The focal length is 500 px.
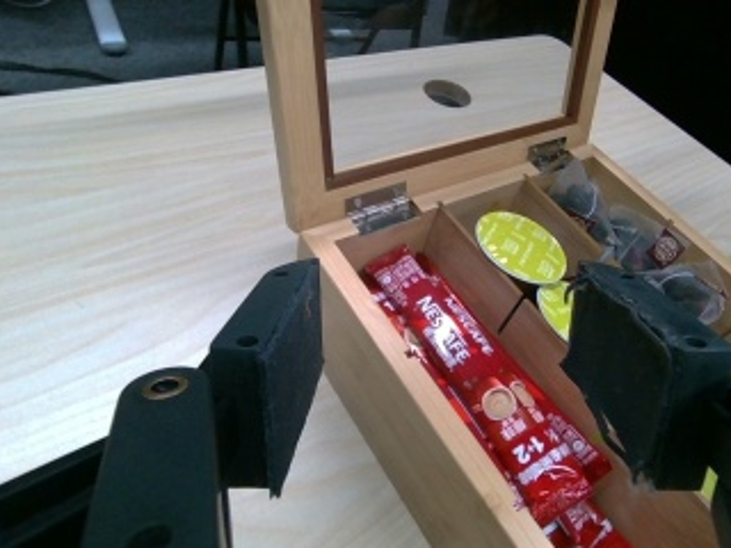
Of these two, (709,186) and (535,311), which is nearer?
(535,311)

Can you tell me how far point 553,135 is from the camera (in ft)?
1.03

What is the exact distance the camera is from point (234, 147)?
38.4 cm

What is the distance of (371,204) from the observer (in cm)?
25.7

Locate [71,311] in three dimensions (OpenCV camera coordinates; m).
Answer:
(-0.156, 0.020, 0.277)

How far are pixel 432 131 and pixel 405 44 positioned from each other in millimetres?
47

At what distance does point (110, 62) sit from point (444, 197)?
1.55 meters

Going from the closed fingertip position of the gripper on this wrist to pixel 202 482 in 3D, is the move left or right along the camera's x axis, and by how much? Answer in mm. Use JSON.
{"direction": "left", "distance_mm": 36}

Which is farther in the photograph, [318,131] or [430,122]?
[430,122]

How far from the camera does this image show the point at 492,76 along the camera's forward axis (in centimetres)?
28.8

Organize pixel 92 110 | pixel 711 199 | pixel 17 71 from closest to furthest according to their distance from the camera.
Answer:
pixel 92 110 → pixel 711 199 → pixel 17 71

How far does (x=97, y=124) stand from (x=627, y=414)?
0.40 metres

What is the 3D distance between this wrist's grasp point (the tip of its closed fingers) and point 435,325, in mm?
127

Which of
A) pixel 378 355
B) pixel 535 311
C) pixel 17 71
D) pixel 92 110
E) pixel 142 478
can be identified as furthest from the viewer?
pixel 17 71

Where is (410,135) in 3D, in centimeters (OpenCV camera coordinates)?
(2.5, -7.5, 26.7)

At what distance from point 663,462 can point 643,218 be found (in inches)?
10.56

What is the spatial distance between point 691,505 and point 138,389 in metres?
0.21

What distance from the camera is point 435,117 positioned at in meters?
0.27

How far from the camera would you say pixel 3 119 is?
0.36 m

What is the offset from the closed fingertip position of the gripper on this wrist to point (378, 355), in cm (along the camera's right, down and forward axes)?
(-1.3, 2.7, 9.7)

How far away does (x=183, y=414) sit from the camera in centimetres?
6.2

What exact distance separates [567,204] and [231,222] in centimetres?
21.6

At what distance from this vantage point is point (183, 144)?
37.6cm

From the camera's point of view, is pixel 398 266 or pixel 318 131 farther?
pixel 398 266

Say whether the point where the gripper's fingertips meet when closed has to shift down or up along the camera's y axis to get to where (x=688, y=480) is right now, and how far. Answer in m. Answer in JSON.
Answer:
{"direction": "down", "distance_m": 0.024}

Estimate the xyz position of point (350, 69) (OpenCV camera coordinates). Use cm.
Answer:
(-0.7, -9.7, 23.7)

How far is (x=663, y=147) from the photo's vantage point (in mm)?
499
